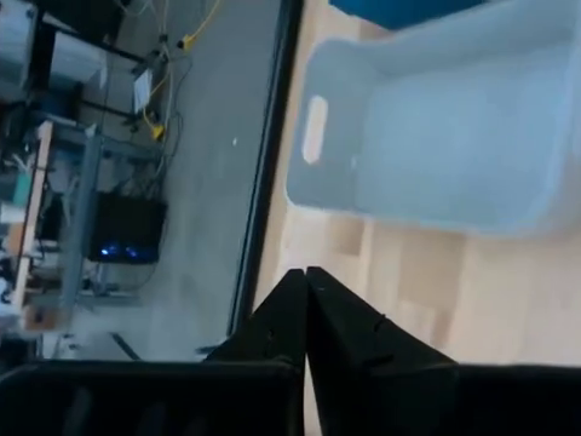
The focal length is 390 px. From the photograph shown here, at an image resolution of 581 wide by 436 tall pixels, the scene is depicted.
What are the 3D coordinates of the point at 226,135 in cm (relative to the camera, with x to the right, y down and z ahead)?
(-37.4, -48.4, 227.6)

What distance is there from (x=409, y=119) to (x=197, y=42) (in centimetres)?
279.1

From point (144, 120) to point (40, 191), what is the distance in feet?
3.464

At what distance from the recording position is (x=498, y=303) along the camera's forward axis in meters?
0.265

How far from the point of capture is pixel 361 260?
0.357 meters

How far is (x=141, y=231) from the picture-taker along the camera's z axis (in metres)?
2.717

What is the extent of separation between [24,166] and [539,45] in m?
3.174

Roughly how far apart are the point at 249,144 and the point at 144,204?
1.081 m

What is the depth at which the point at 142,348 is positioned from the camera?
2813 millimetres

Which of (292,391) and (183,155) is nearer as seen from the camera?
(292,391)

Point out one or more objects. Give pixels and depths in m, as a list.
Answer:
- grey bin [460, 133]: 0.300 m

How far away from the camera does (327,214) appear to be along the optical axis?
39.7cm

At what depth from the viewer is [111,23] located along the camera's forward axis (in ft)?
12.543

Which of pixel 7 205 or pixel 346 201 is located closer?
pixel 346 201

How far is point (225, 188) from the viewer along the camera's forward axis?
2210 millimetres

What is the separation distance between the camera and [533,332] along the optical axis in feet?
0.814

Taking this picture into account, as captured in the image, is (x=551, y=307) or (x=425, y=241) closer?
(x=551, y=307)

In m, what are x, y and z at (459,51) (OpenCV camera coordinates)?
(0.120, -0.119, 0.286)
